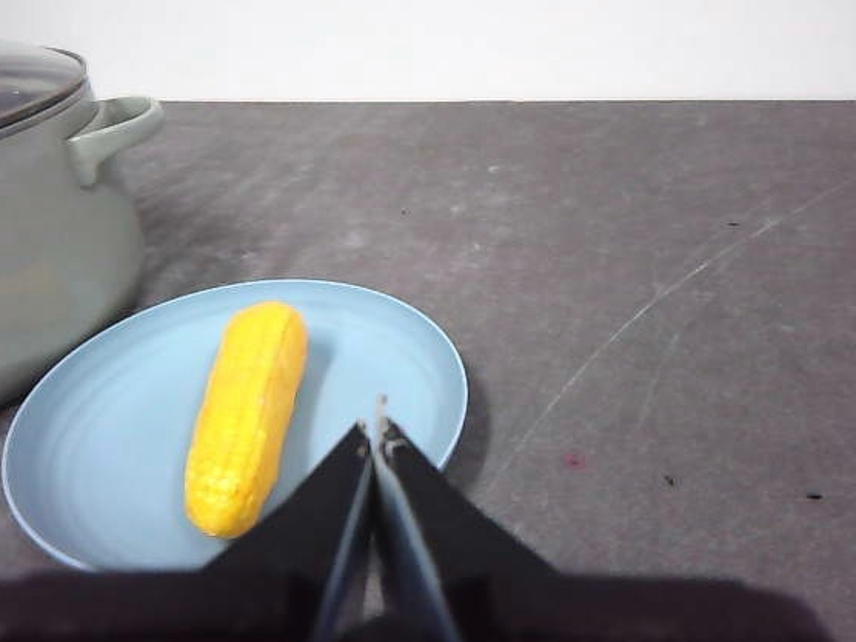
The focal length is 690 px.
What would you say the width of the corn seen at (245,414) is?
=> The corn seen at (245,414) is approximately 3.6 centimeters in width.
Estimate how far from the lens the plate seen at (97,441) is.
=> From the viewpoint of this photo, the plate seen at (97,441) is 31.7 centimeters away.
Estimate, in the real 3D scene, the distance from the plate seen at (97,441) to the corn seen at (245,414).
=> The distance from the plate seen at (97,441) to the corn seen at (245,414) is 8.6 centimeters.
